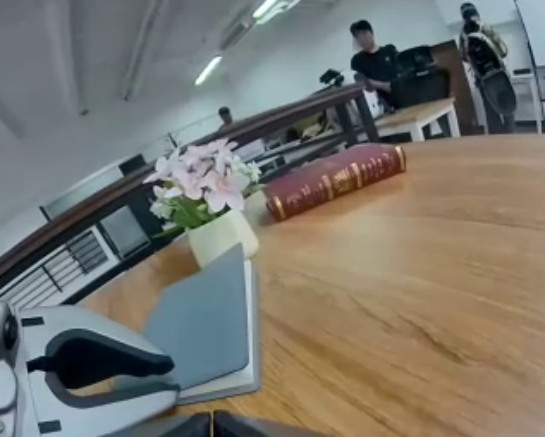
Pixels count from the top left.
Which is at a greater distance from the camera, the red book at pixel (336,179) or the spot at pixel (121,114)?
The spot at pixel (121,114) is further away.

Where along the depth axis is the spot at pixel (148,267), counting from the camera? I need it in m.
Depth: 0.56 metres.

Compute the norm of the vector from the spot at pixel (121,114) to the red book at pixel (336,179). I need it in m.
They're about 5.82 metres apart.

